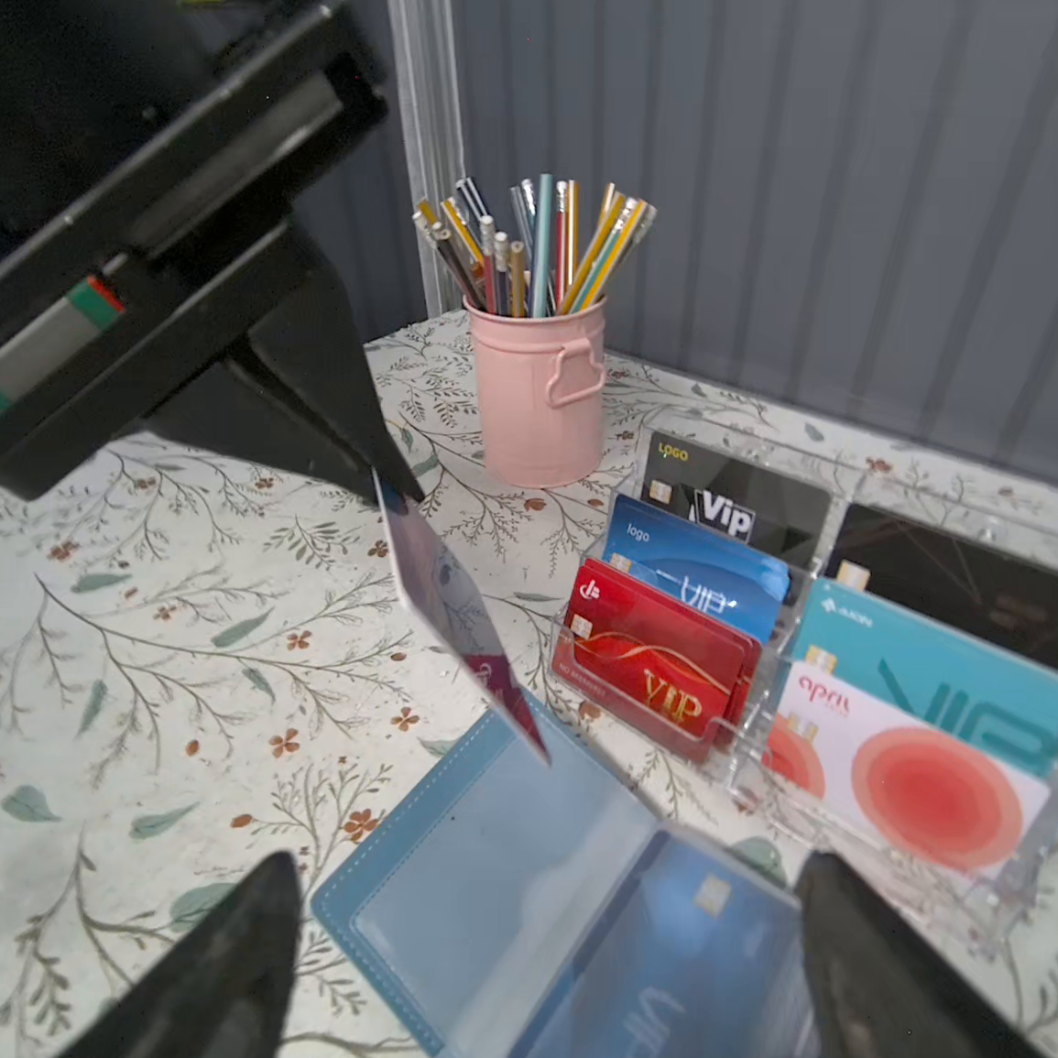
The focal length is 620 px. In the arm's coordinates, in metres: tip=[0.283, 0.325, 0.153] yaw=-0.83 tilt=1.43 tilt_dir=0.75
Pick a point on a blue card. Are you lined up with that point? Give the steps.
Blue card: at (699, 566)
Going straight down, the gripper lands: below the picture
Error right in the picture ≈ 0.065 m
Error up in the picture ≈ 0.171 m
Picture right, in the arm's axes = (cos(yaw), sin(yaw)) = (cos(-0.83), sin(-0.83)) = (0.675, -0.738)
Picture up, in the arm's axes = (-sin(yaw), cos(yaw)) = (0.738, 0.675)
Move = error right · picture right + error up · picture up = 0.065 · (0.675, -0.738) + 0.171 · (0.738, 0.675) = (0.170, 0.067) m
New position = tip + move = (0.283, 0.325) + (0.170, 0.067) = (0.453, 0.392) m
Length of the move = √(0.170² + 0.067²) = 0.183 m
Lined up (within 0.02 m)? 0.183 ≥ 0.02, so no
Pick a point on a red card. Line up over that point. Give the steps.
Red card: at (644, 647)
Going straight down, the gripper lands: below the picture
Error right in the picture ≈ 0.041 m
Error up in the picture ≈ 0.155 m
Picture right, in the arm's axes = (cos(yaw), sin(yaw)) = (cos(-0.83), sin(-0.83)) = (0.675, -0.738)
Picture up, in the arm's axes = (-sin(yaw), cos(yaw)) = (0.738, 0.675)
Move = error right · picture right + error up · picture up = 0.041 · (0.675, -0.738) + 0.155 · (0.738, 0.675) = (0.142, 0.074) m
New position = tip + move = (0.283, 0.325) + (0.142, 0.074) = (0.425, 0.399) m
Length of the move = √(0.142² + 0.074²) = 0.160 m
Lined up before the move (within 0.02 m)? 0.160 ≥ 0.02, so no
